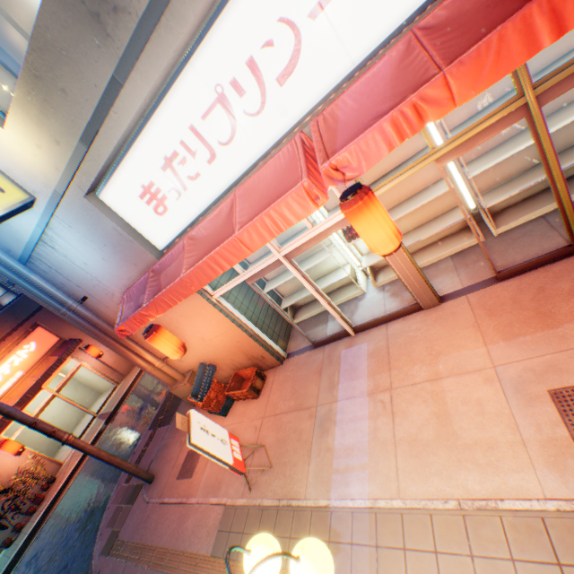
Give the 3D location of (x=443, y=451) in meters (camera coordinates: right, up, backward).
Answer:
(1.96, -2.06, -3.59)

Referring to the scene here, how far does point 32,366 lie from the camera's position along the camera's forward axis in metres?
14.1

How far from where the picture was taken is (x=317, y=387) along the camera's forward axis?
19.2 ft

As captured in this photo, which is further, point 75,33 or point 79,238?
point 79,238

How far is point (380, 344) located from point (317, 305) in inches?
102

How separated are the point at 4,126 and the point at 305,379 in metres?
6.91

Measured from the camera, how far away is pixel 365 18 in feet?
10.1

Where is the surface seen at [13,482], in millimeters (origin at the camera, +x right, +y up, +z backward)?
(-11285, -8098, -11859)

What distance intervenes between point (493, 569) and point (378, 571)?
3.94 ft

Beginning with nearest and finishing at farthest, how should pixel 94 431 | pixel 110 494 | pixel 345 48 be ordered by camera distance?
pixel 345 48
pixel 110 494
pixel 94 431

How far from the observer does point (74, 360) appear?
51.7ft

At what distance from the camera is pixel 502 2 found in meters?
2.31

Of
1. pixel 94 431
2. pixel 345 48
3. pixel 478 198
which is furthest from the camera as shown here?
pixel 94 431

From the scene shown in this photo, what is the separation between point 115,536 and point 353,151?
9.77m

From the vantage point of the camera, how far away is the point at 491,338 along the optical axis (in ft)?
13.6

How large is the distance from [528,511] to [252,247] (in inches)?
159

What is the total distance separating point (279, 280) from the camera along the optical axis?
7465 mm

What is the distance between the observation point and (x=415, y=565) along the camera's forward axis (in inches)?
120

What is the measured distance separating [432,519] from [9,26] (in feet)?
29.8

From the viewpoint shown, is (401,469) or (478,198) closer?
(401,469)

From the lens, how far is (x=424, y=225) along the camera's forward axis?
19.7ft

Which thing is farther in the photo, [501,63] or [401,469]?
[401,469]

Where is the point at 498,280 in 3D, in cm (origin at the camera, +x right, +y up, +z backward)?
(347, 11, -471)
